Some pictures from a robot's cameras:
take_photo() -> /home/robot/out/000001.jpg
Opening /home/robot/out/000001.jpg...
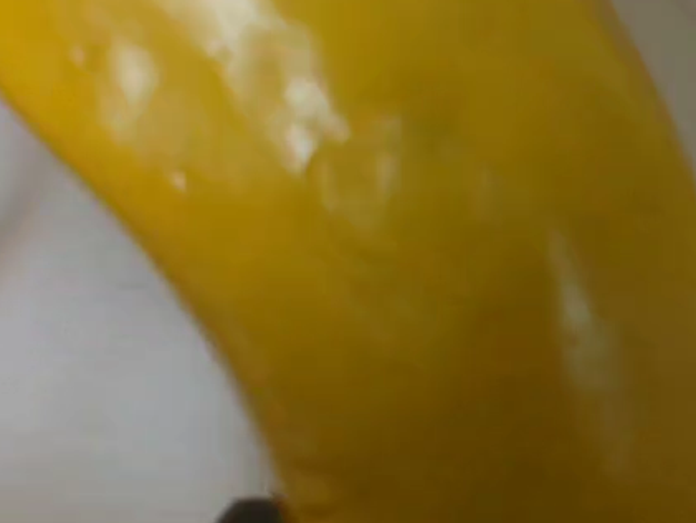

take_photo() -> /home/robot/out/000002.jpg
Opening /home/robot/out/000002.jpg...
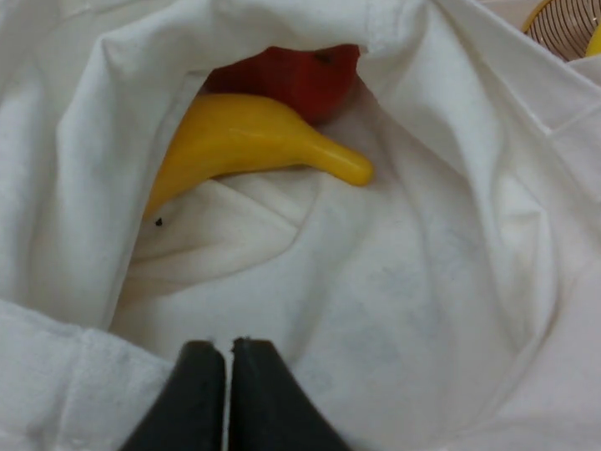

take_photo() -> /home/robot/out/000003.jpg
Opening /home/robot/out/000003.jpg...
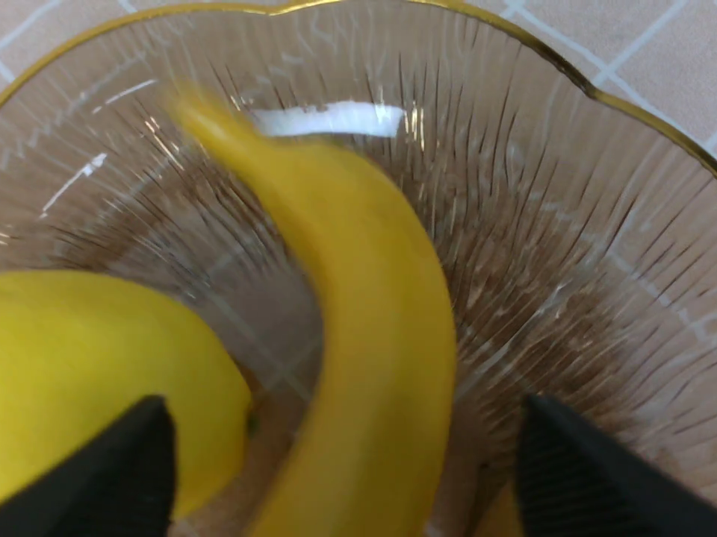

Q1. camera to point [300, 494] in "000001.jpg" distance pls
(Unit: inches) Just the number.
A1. 3.6

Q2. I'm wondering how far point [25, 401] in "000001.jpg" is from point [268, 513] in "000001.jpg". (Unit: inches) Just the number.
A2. 4.3

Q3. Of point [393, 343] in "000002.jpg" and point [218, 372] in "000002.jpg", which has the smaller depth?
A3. point [218, 372] in "000002.jpg"

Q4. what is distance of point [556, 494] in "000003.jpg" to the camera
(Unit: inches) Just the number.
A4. 4.0

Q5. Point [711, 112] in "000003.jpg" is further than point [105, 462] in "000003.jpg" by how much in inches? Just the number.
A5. 6.0

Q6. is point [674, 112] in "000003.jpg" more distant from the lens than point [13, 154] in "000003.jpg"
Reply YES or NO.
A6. YES

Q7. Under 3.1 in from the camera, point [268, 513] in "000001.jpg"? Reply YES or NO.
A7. NO

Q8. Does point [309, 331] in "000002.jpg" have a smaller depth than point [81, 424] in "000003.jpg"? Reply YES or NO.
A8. NO

